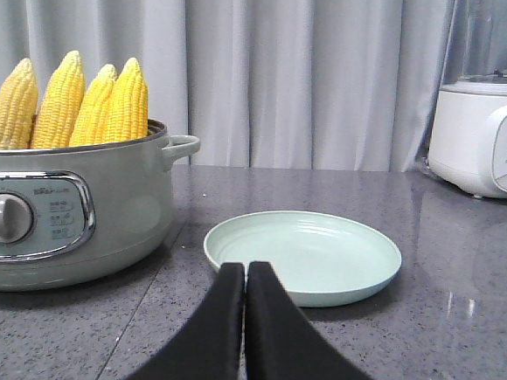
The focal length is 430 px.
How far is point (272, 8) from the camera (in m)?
0.820
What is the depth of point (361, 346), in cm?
33.2
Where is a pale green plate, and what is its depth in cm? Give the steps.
Position in the image: (329, 260)
Edges: (206, 252), (399, 265)
Size in the image = √((399 − 206)² + (265 − 252)²) = 193 px
Actual size ≈ 18.6 cm
Depth = focal length × actual size ÷ size in the image = 430 × 18.6 ÷ 193 = 41.4 cm
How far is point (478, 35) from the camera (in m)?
0.733
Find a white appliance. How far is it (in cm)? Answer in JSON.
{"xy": [477, 150], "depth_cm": 66.7}
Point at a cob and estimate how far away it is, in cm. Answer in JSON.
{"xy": [7, 125], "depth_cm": 47.3}
